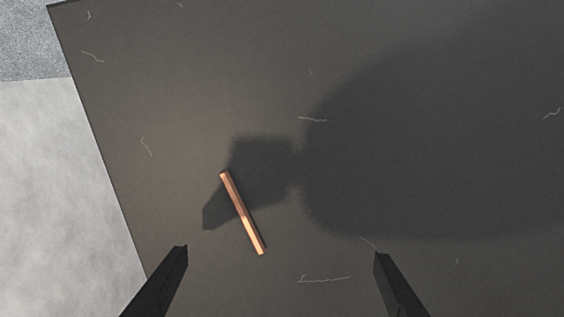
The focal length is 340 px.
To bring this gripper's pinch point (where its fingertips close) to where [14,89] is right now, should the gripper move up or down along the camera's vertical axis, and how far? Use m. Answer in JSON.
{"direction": "up", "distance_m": 0.137}

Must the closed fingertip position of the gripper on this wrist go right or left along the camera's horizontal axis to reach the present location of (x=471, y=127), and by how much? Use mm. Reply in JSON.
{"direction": "right", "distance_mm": 86}

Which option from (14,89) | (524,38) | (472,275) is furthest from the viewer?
(14,89)

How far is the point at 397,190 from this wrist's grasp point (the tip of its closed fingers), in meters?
0.064

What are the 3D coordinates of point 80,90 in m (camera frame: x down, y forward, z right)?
(-0.030, 0.153, -0.090)

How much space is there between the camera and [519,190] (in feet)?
0.534

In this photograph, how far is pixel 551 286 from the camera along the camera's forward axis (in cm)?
17.7

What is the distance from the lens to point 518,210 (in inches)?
6.52

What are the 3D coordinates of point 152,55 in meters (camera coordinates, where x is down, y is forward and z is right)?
(-0.045, 0.148, -0.056)

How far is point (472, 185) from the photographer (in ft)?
0.533

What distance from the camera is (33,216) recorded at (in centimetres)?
45.7

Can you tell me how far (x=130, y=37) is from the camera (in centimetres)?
14.6

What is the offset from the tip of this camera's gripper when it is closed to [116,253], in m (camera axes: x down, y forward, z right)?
(0.129, 0.476, -0.299)

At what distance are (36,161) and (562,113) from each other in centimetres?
57.4

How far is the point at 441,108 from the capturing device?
153 mm

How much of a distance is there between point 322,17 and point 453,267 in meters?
0.137

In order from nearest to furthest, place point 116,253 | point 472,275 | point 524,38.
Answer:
1. point 524,38
2. point 472,275
3. point 116,253

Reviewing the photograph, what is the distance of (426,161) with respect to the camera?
0.160 meters

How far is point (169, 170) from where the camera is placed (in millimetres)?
162

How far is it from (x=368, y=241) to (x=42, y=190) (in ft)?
1.610

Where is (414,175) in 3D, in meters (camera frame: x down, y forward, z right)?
(0.008, 0.161, 0.062)

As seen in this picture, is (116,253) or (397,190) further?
(116,253)

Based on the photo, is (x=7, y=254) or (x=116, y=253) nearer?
(x=7, y=254)

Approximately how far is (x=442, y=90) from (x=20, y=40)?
126.6 centimetres

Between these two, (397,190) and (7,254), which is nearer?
(397,190)

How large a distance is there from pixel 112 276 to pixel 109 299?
39 millimetres

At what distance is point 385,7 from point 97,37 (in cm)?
12.2
